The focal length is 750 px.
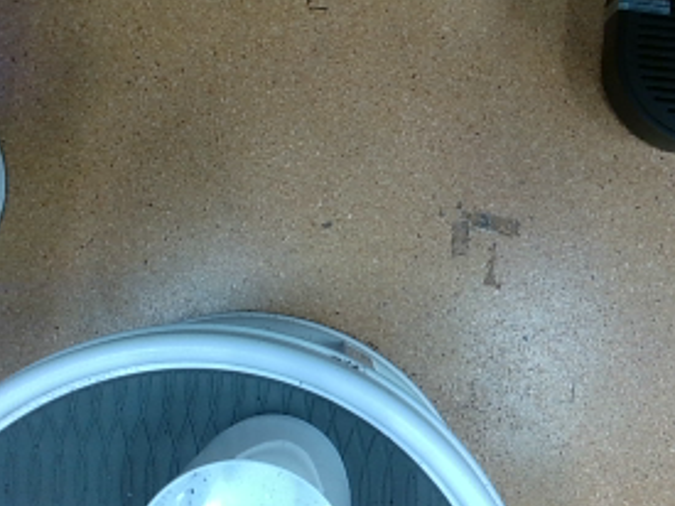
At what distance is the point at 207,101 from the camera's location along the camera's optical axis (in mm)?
506

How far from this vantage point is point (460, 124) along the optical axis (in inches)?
19.75

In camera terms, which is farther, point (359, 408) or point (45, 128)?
point (45, 128)

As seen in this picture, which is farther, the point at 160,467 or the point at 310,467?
the point at 160,467

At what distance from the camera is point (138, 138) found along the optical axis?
50.6 centimetres

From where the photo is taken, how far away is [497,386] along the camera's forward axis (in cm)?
49.3

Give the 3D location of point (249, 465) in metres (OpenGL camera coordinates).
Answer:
(-0.029, -0.069, -0.243)

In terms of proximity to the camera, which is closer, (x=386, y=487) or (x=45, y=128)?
(x=386, y=487)

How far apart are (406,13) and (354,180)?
11.7cm

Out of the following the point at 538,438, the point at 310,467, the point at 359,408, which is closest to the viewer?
the point at 310,467

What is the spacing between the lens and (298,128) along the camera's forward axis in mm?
504

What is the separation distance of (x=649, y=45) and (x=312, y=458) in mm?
351

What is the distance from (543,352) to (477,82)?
18.4 cm

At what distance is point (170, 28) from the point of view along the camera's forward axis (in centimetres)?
50.9

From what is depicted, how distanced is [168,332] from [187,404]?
32mm

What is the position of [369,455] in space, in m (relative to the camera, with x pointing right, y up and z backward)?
(0.014, -0.086, -0.318)

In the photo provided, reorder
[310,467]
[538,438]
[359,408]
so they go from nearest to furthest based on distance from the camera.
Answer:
[310,467] → [359,408] → [538,438]

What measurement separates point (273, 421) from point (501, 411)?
0.23 metres

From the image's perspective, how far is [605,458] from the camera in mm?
489

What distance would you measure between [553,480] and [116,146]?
36.2 centimetres

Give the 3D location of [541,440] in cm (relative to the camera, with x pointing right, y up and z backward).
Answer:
(13.3, -12.2, -49.1)

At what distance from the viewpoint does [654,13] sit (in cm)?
47.3

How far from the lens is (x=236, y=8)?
0.51 metres
